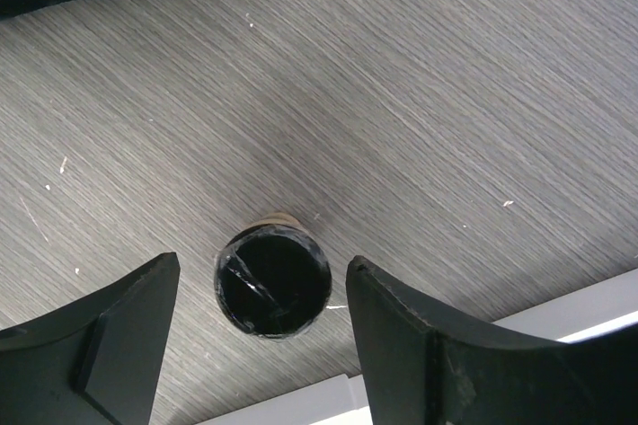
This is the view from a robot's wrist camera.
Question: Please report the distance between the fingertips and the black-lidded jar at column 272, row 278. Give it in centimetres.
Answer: 1.9 cm

